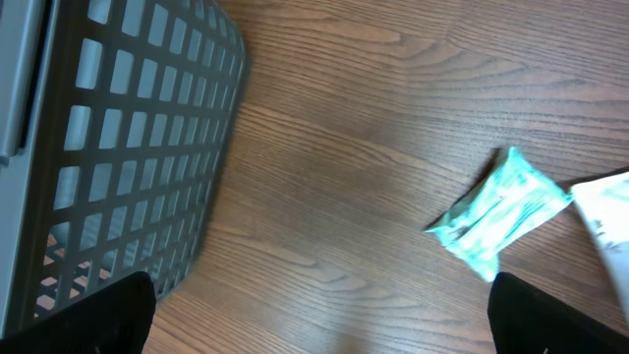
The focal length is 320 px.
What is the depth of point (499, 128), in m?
0.34
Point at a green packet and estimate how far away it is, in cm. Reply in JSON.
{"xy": [516, 200], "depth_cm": 31.7}
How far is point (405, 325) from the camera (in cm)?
38.4
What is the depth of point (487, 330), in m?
0.36
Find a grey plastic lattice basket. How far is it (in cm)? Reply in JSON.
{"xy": [110, 172], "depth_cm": 21.3}
